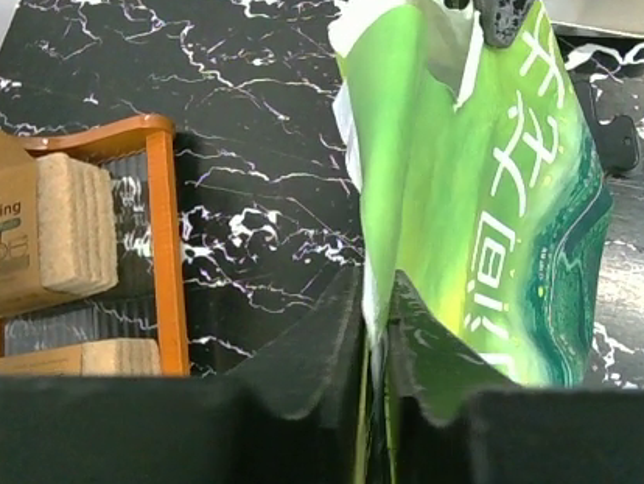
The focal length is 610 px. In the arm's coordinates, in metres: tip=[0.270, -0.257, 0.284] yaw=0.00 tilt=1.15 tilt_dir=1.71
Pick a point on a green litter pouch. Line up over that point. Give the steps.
Green litter pouch: at (473, 162)
Spot straight below the gripper: (492, 341)
Gap right in the image ~ 0.020 m, ignoring height (the point only appears left of the landing spot because of the viewpoint)
Gap up in the image ~ 0.045 m
Image right, in the arm's axes = (cos(yaw), sin(yaw)) = (cos(0.00), sin(0.00)) = (1.000, 0.000)
Image up, in the arm's axes = (-sin(yaw), cos(yaw)) = (0.000, 1.000)
Move = gap right * image right + gap up * image up = 0.020 * (1.000, 0.000) + 0.045 * (0.000, 1.000) = (0.020, 0.045) m
Goal = tip + move = (0.270, -0.257) + (0.020, 0.045) = (0.290, -0.212) m
Distance to move = sqrt(0.020**2 + 0.045**2) = 0.049 m
Lined up to begin with (within 0.02 m)? 0.049 >= 0.02, so no
